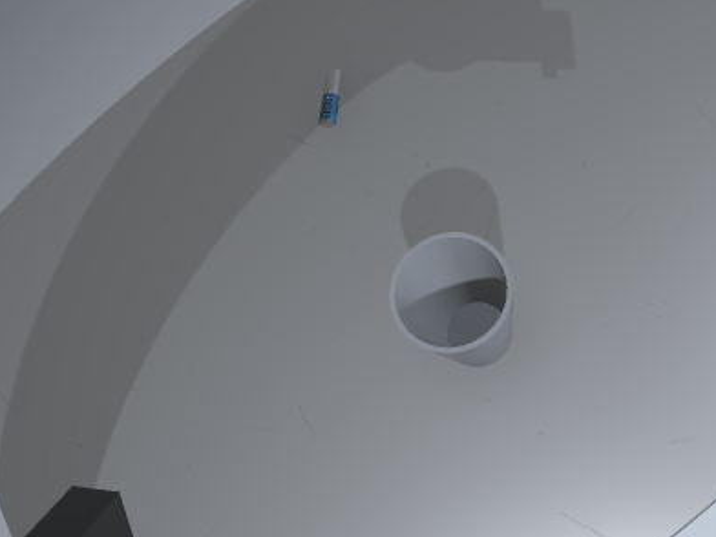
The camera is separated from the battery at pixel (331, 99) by fifty-two centimetres.
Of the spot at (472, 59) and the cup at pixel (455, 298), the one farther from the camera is the spot at (472, 59).
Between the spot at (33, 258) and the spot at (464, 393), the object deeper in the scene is the spot at (33, 258).
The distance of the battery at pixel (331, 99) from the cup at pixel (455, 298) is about twenty centimetres.
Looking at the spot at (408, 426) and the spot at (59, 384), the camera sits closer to the spot at (408, 426).
